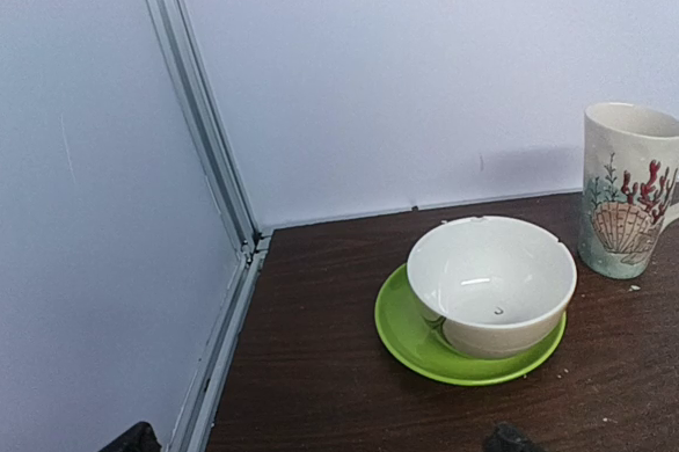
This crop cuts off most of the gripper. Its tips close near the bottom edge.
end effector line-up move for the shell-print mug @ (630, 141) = Right by 223 mm, up by 70 mm
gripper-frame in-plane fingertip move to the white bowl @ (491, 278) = Right by 137 mm, down by 55 mm
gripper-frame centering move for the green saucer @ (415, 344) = Right by 69 mm, down by 91 mm
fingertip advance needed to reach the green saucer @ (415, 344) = 160 mm
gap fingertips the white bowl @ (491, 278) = 244 mm
